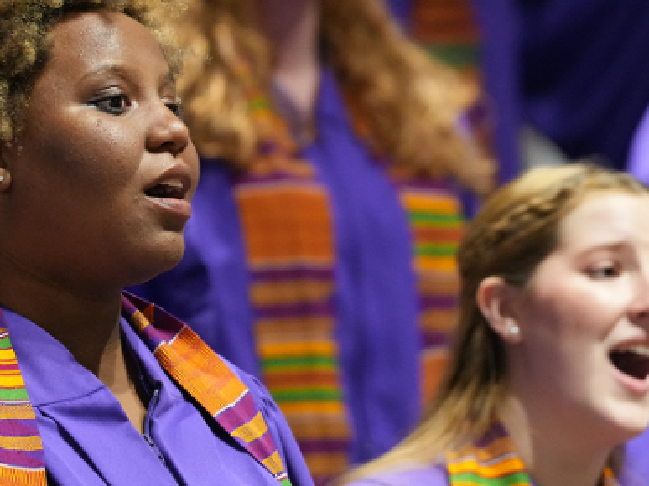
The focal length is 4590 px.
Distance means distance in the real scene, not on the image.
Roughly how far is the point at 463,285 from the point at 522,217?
182 mm

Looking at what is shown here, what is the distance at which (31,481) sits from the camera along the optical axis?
422 cm

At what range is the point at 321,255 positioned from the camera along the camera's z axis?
750 cm

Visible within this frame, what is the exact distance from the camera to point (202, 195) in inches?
293

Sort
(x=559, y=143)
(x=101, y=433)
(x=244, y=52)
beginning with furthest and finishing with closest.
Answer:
(x=559, y=143) → (x=244, y=52) → (x=101, y=433)

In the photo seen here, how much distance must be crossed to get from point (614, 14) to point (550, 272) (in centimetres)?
346

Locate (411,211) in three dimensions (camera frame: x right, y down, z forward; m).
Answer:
(0.15, -0.05, 7.73)

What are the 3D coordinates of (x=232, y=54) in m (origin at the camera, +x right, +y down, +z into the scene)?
(-0.15, -0.31, 7.62)

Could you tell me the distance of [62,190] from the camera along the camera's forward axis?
456 cm

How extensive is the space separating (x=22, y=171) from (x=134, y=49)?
19 cm

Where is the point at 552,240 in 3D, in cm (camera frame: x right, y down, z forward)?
(33, 0, 654)

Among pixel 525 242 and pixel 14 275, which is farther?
pixel 525 242

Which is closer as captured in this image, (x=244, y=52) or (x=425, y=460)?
(x=425, y=460)

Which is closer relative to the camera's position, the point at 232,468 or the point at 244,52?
the point at 232,468

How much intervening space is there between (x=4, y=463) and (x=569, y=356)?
2270 mm

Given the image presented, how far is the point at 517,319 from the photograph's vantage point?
258 inches

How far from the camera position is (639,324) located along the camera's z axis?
644cm

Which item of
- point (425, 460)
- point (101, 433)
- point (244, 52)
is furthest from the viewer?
point (244, 52)

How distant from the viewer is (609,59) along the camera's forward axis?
392 inches

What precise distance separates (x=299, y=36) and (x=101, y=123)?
334cm

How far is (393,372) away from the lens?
7.61 meters

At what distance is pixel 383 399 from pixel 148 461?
3096 millimetres

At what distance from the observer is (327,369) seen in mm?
7455
